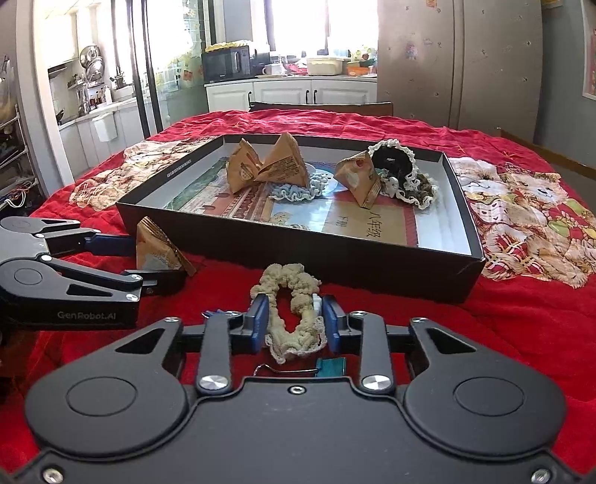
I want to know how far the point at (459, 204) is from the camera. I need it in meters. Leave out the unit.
0.223

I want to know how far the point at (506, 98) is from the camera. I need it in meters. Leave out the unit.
0.979

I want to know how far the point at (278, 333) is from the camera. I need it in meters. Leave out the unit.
0.136

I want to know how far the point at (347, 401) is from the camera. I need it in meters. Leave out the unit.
0.050

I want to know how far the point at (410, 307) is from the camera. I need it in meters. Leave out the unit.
0.172

